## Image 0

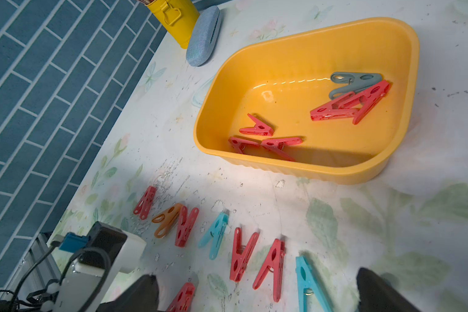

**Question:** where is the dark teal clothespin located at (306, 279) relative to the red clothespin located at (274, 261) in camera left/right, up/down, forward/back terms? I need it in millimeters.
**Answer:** right 30 mm / down 7 mm / back 21 mm

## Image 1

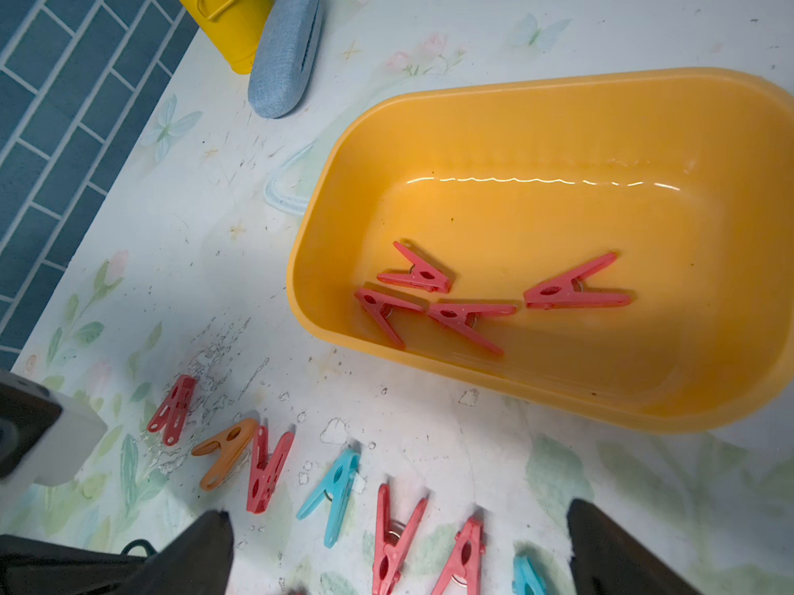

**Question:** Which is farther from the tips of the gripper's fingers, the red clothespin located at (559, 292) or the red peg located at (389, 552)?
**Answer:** the red clothespin

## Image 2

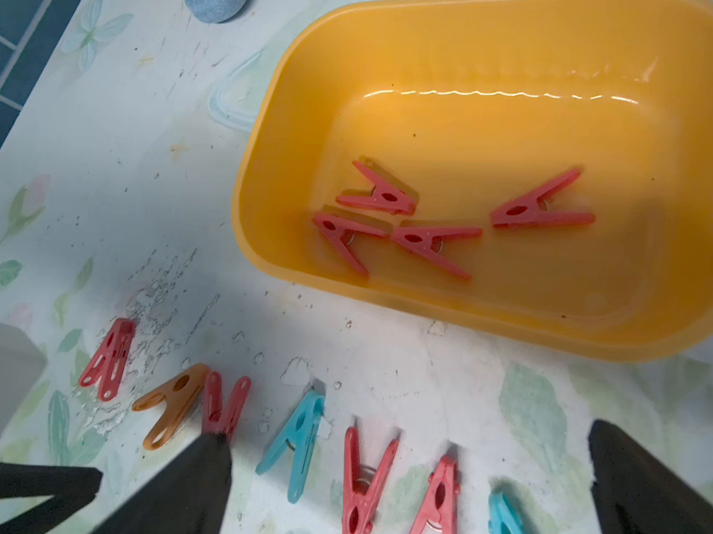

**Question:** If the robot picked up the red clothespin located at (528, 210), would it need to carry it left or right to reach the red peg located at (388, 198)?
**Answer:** left

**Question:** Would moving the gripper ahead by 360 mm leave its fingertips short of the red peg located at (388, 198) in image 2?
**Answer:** no

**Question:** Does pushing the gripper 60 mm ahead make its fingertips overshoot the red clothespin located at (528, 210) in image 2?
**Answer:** no

